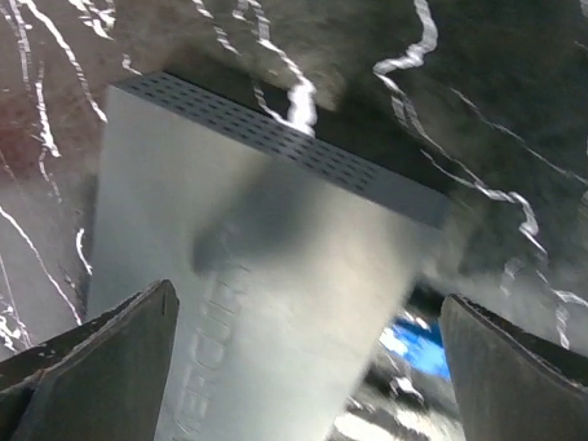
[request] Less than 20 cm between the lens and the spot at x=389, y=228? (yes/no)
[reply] Yes
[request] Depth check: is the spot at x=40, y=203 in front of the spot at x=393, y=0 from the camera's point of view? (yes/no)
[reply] No
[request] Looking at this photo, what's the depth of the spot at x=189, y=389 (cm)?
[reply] 18.6 cm
